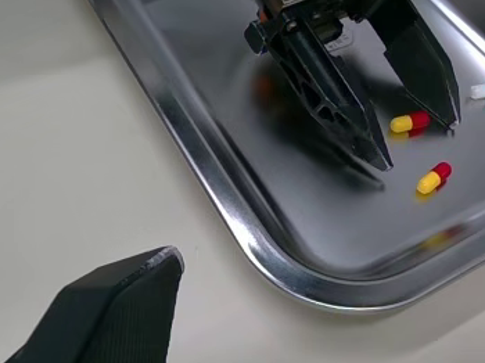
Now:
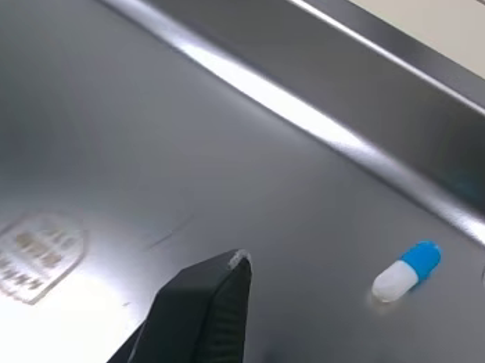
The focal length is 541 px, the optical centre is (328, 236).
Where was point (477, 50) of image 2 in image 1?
out of view
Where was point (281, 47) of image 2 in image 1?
out of view
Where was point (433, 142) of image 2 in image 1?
out of view
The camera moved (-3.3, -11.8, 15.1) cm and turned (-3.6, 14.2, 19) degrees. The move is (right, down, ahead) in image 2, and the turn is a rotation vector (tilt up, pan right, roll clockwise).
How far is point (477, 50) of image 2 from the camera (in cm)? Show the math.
In image 1: out of view, so can't triangulate
Depth by eye ≈ 18.7 cm
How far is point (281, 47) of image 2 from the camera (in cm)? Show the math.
In image 1: out of view, so can't triangulate
Depth by eye ≈ 14.6 cm
